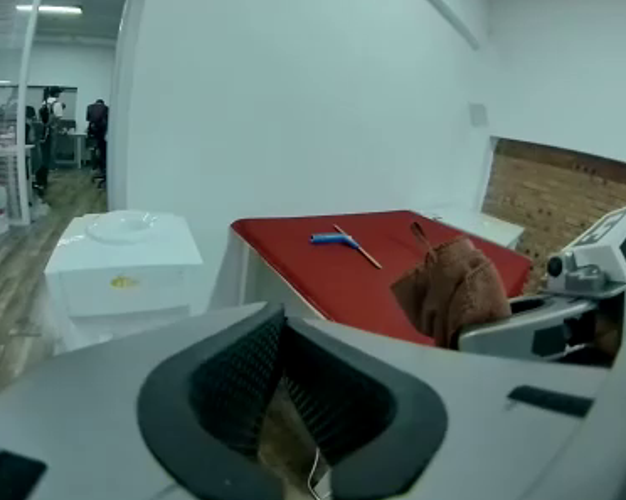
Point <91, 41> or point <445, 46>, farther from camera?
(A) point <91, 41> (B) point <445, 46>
(A) point <91, 41>
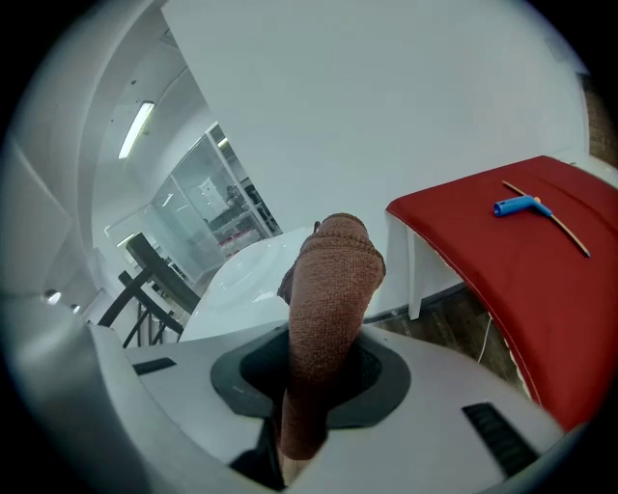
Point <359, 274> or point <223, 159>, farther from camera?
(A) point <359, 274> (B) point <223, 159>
(B) point <223, 159>
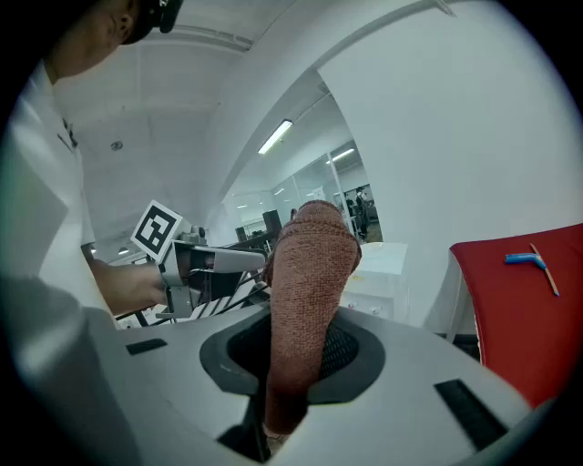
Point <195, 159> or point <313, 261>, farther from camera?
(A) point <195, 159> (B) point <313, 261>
(A) point <195, 159>
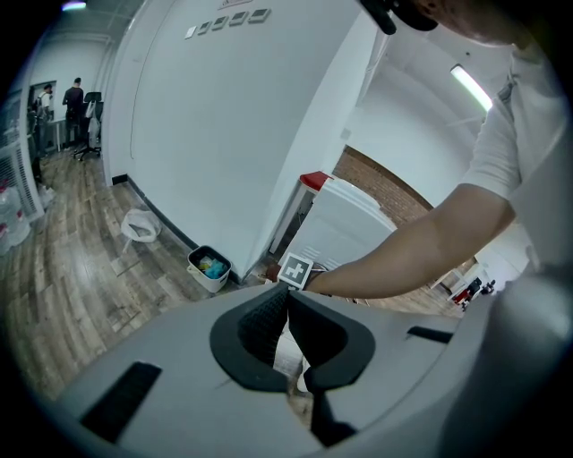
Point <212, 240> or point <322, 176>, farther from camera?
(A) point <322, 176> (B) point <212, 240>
(A) point <322, 176>
